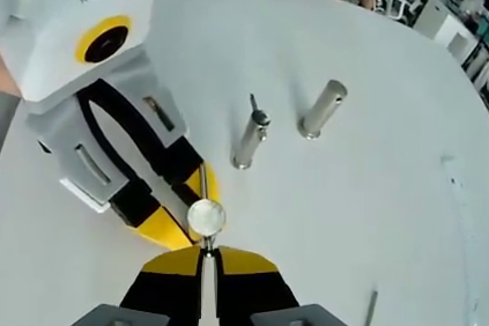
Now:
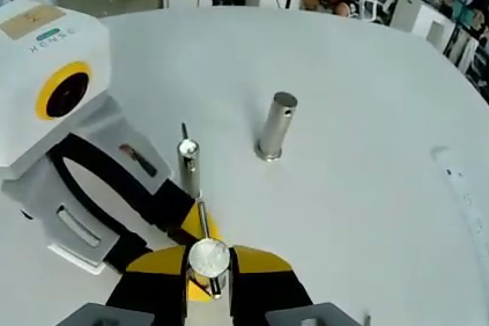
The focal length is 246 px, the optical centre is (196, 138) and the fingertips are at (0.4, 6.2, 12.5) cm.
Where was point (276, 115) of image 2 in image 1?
[325, 99]
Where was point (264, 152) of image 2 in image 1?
[305, 129]
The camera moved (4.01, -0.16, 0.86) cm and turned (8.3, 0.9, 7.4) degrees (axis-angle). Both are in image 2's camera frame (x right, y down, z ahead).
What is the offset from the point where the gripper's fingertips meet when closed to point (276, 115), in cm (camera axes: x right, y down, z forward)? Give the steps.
Same point in image 1: (325, 99)
Lens distortion: too large to triangulate
Estimated depth: about 18.1 cm
Right of the camera: about 6.1 cm
Down from the camera: about -1.8 cm
From the fingertips = (right, down, depth) - fingertips = (6.1, -1.8, 18.1) - (0.4, 6.2, 12.5) = (5.7, -8.0, 5.6) cm
If I closed now, would that point be between the fingertips? no
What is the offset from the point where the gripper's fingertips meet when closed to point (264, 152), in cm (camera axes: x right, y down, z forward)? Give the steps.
Same point in image 1: (305, 129)
Lens distortion: too large to triangulate
Estimated depth: about 21.5 cm
Right of the camera: about 6.1 cm
Down from the camera: about 1.2 cm
From the fingertips = (right, down, depth) - fingertips = (6.1, 1.2, 21.5) - (0.4, 6.2, 12.5) = (5.7, -5.0, 9.0) cm
If I closed now, would that point be between the fingertips? no
